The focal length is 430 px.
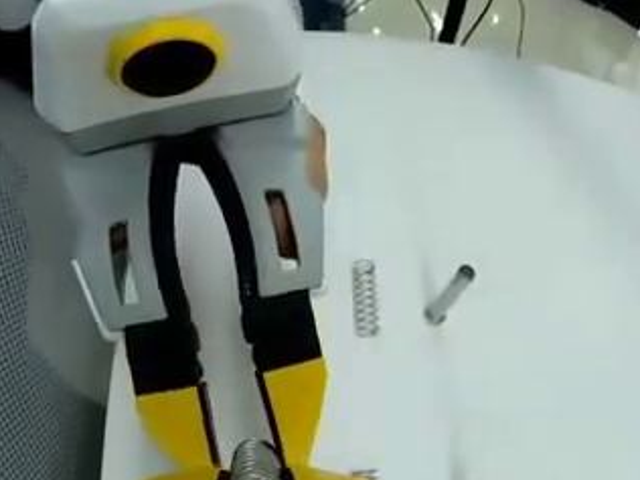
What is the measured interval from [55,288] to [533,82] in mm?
606

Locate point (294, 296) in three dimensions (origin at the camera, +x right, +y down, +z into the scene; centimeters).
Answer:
(-0.8, 1.8, 13.4)

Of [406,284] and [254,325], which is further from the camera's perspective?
[406,284]

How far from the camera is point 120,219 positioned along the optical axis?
123 mm

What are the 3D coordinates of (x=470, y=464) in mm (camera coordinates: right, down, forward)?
(102, 138, 235)

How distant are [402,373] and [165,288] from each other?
187 mm

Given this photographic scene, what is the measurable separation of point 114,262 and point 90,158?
0.113ft

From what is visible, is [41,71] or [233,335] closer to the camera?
[41,71]

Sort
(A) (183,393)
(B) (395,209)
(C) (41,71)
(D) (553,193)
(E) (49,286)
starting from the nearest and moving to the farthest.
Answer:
(C) (41,71), (A) (183,393), (E) (49,286), (B) (395,209), (D) (553,193)

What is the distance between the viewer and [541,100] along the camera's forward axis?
0.493 meters

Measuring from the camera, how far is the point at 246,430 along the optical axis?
0.233m

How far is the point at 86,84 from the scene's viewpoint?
82mm

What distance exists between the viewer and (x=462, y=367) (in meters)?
0.274

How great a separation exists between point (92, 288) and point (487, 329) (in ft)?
0.869

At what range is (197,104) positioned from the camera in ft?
0.361

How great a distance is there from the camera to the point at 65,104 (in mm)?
87

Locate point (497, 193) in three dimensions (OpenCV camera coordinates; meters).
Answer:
(0.166, -0.045, 0.375)

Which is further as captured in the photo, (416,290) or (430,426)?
(416,290)

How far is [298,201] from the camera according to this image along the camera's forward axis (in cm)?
13.8

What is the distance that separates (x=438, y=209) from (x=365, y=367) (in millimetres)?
154

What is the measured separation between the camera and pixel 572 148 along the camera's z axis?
0.443 meters

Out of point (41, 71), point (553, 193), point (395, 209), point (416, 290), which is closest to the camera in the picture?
point (41, 71)

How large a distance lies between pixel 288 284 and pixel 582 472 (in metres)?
0.275
